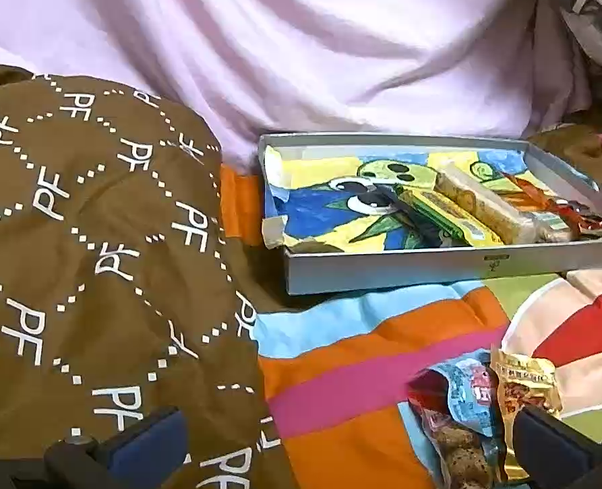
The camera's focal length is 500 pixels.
the grey tray @ (445, 267) depth (from camera): 386 mm.
pixel (352, 120) z distance from camera: 581 mm.
pixel (584, 488) depth from viewpoint: 68 mm.
pixel (195, 65) depth value: 520 mm.
